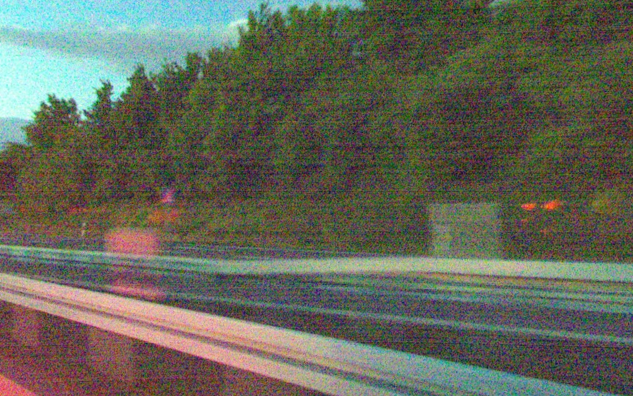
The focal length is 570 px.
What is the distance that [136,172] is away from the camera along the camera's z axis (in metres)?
42.3

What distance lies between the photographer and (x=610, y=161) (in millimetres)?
20325

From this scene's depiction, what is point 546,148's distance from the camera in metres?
21.5

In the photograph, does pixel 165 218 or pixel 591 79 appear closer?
pixel 591 79

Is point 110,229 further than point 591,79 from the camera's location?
Yes

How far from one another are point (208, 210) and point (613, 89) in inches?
861

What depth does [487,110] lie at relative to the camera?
2455cm

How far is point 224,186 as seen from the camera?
109ft

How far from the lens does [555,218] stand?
65.8 feet

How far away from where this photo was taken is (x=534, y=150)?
2171 cm

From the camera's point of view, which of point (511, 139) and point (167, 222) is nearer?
point (511, 139)

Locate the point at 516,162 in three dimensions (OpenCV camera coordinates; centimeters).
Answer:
(788, -136, 2269)

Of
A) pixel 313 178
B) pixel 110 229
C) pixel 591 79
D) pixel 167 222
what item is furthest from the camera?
pixel 110 229

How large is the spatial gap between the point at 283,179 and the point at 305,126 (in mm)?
3212

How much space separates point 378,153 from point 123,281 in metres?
19.2

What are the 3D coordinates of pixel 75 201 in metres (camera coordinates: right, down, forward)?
(-20.35, 0.25, 47.29)

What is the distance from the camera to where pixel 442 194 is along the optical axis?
2424 cm

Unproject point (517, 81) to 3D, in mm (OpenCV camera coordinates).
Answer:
(10473, -5924, 29981)

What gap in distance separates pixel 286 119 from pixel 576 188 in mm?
16385

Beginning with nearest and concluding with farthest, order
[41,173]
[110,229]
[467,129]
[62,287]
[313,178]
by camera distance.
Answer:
[62,287] → [467,129] → [313,178] → [110,229] → [41,173]

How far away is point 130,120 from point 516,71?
32818 millimetres

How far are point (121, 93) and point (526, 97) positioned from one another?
3916 centimetres

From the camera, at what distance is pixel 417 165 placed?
24.7 meters
